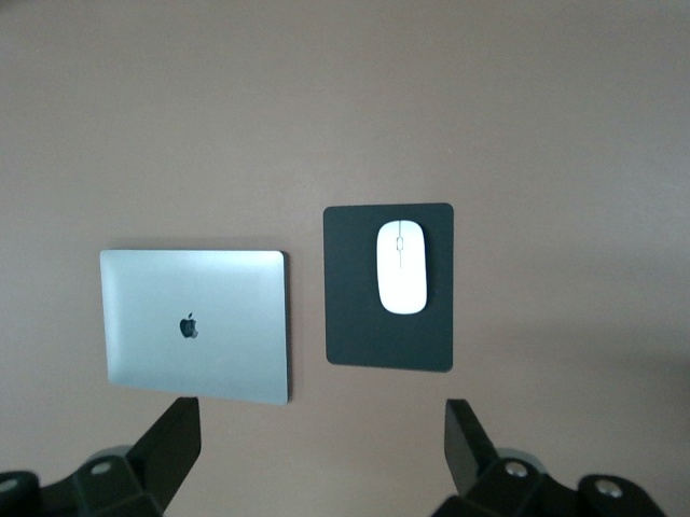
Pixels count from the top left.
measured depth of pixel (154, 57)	58.6 cm.
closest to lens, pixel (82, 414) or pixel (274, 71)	Pixel (274, 71).
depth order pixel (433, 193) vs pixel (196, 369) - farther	Pixel (196, 369).
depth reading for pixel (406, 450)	54.2 cm.
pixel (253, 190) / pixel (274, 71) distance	15.6 cm.
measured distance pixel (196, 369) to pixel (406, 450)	31.5 cm.
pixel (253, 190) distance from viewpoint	56.4 cm.
